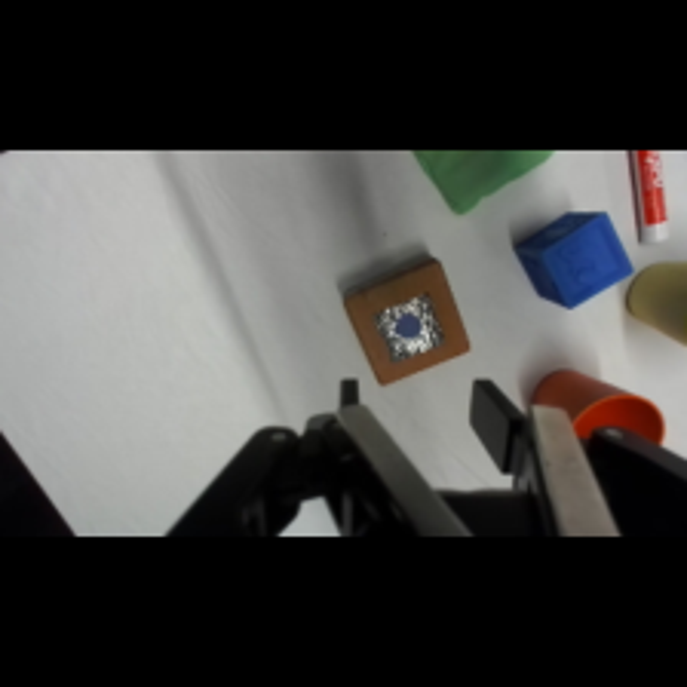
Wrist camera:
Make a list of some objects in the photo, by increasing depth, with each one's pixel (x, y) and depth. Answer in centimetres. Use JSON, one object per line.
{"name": "blue cube", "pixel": [578, 256], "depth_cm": 29.8}
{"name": "orange cup", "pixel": [590, 403], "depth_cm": 30.6}
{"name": "brown wooden block", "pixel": [427, 280], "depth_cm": 31.5}
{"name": "beige cup", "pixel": [657, 299], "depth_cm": 31.6}
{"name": "green object", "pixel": [464, 179], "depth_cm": 32.0}
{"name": "red and white marker", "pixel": [648, 210], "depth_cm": 32.3}

